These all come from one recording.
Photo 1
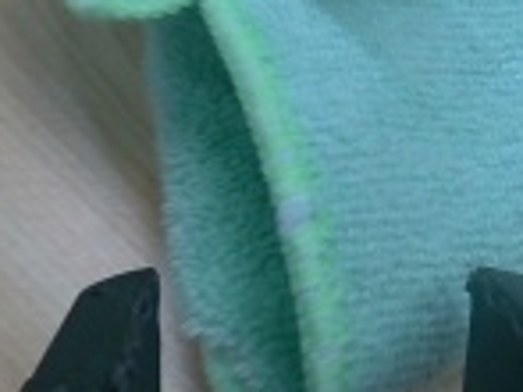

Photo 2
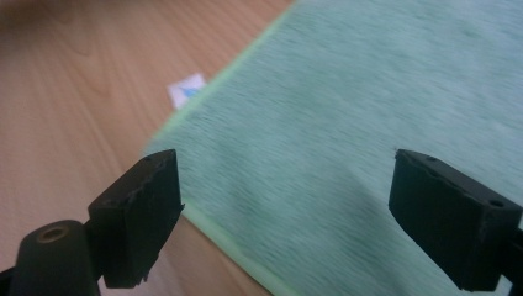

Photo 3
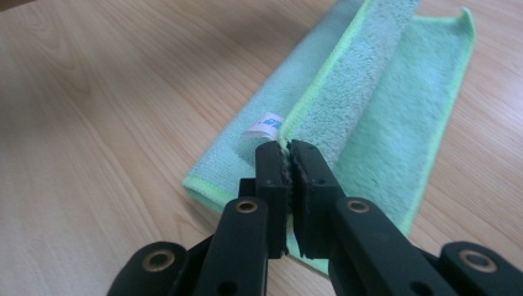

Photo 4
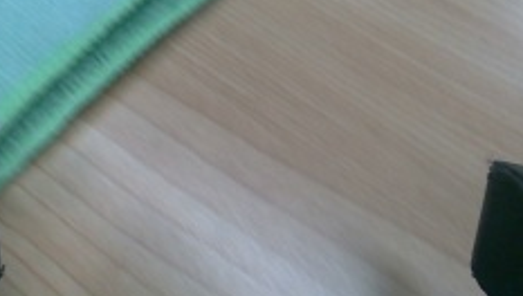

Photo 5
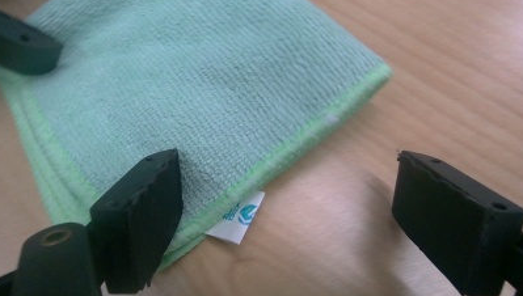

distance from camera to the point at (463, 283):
64 millimetres
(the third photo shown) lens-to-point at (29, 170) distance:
185 millimetres
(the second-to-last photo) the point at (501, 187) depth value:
86 millimetres
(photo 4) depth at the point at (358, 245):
123 millimetres
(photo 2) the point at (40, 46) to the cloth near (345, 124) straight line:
205 millimetres
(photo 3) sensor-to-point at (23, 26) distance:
274 millimetres
